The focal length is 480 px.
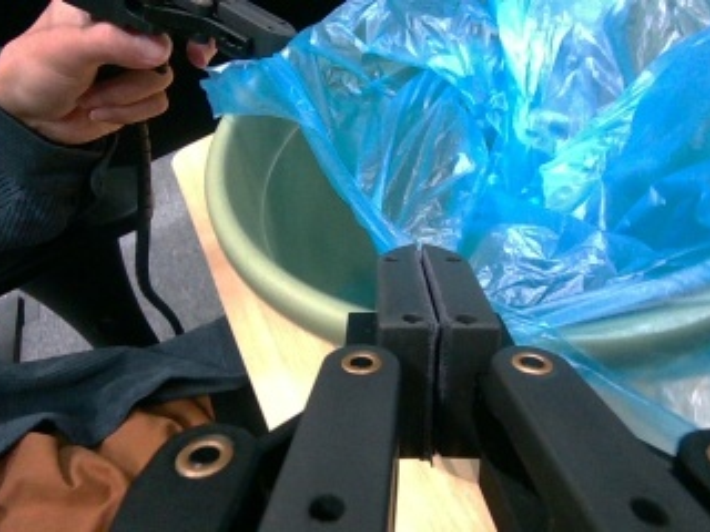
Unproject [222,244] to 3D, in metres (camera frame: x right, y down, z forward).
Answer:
(-0.045, -0.007, 0.165)

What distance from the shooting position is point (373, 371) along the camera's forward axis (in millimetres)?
71

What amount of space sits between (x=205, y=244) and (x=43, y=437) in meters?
0.202

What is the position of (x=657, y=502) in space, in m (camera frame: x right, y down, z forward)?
(0.030, 0.023, 0.046)

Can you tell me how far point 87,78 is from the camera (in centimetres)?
25.9

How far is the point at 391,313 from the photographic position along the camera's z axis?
8.4 cm

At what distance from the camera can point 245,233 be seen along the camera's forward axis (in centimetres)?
16.8

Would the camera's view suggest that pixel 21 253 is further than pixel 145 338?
No

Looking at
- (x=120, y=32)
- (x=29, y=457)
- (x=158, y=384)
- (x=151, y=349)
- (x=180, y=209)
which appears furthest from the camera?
(x=180, y=209)

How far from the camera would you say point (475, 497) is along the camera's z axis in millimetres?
268

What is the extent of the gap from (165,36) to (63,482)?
0.289 metres

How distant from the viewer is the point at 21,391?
37.7 centimetres

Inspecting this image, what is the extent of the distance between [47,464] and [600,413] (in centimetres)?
37.8

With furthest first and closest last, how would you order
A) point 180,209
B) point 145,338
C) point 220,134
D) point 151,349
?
1. point 180,209
2. point 145,338
3. point 151,349
4. point 220,134

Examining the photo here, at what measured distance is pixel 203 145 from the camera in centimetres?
58.4

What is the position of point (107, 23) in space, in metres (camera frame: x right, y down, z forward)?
(-0.118, -0.116, 0.232)

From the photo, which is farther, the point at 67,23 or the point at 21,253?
the point at 21,253

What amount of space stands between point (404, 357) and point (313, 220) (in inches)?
7.05

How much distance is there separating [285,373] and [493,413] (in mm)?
295

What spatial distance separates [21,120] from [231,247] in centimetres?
22.1

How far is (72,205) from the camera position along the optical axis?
0.360 m

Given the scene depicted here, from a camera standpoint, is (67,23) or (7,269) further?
(7,269)

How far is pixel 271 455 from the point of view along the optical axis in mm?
63
